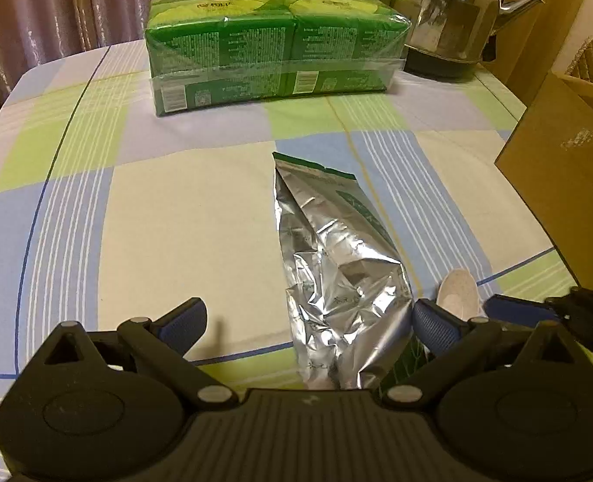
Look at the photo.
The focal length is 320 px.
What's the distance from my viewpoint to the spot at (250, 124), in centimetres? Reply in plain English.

The camera sees the spot at (250, 124) at a depth of 28.8 cm.

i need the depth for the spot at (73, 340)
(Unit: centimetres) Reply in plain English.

From the look of it, the spot at (73, 340) is 7.7 cm from the camera.

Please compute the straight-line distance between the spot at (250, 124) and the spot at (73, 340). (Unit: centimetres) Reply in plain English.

Measured in 3D, the distance from the spot at (250, 124) to the spot at (73, 340) is 25.4 cm.

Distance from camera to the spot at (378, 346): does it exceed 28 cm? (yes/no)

no

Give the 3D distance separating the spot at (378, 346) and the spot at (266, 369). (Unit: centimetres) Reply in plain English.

Between the spot at (378, 346) and the spot at (266, 369), the distance is 6.9 cm.

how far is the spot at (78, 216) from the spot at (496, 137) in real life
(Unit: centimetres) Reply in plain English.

The spot at (496, 137) and the spot at (78, 216) are 45.3 cm apart.

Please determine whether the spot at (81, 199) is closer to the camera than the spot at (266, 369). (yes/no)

no

